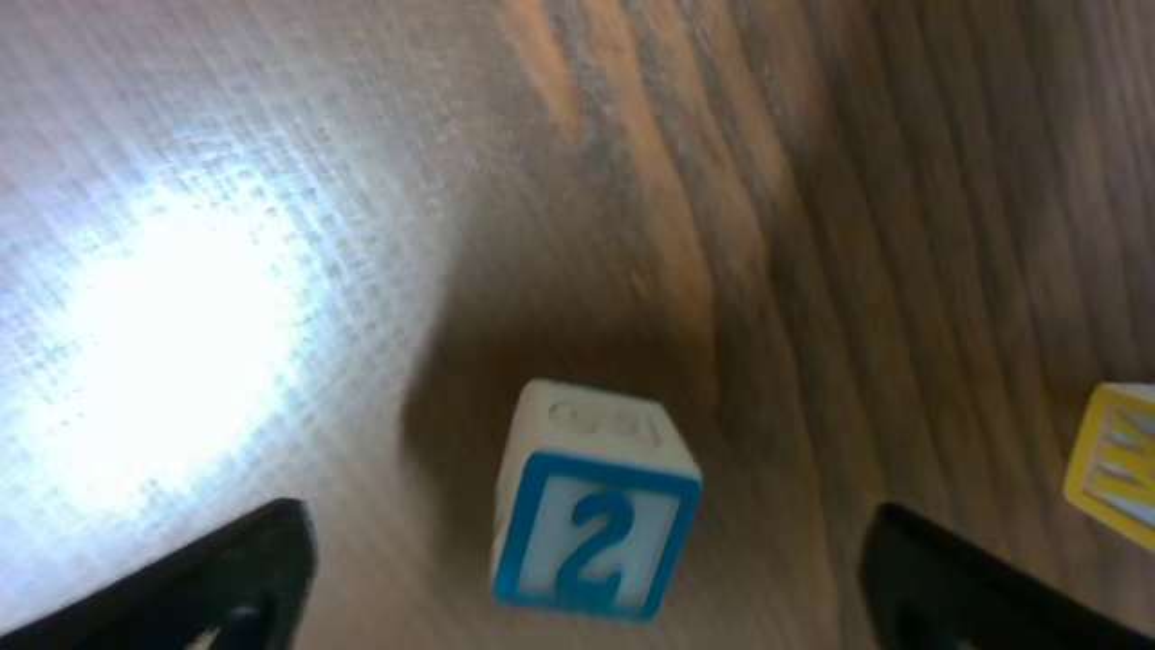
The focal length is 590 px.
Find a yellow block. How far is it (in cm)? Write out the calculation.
Position in the image: (1118, 459)
Endpoints: (1108, 383), (1108, 526)
Size in pixels = 526 - 383 = 143 px
Physical size ≈ 3.2 cm
Distance from the camera = focal length * physical size / size in pixels = 590 * 3.2 / 143 = 13.2 cm
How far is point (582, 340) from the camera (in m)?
0.118
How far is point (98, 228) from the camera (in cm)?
10.3
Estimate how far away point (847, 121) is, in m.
0.112
